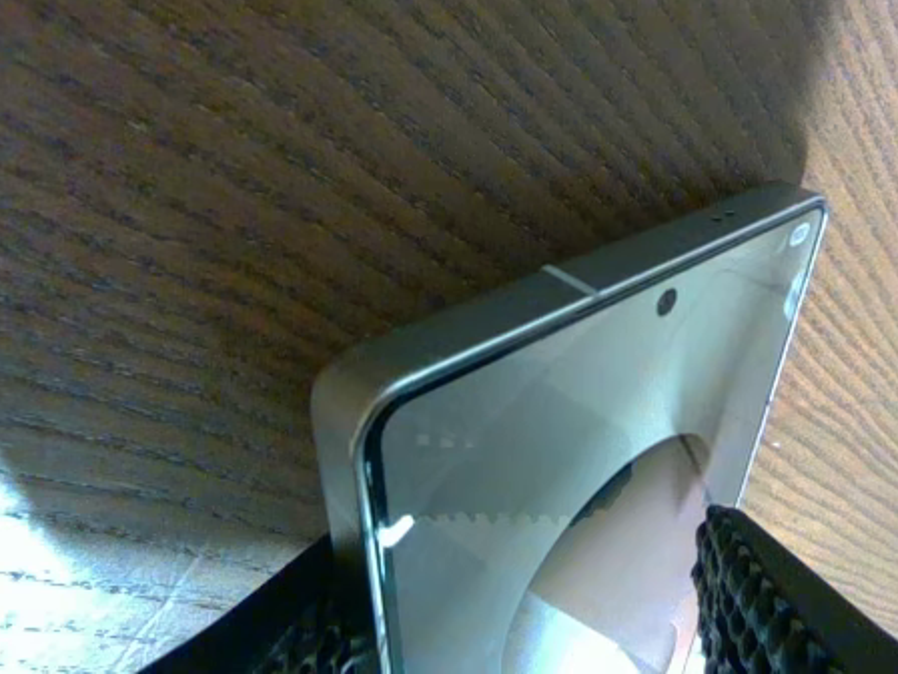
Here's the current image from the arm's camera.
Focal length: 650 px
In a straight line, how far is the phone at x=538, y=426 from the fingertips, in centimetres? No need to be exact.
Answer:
The fingertips are 3 centimetres from the phone at x=538, y=426.
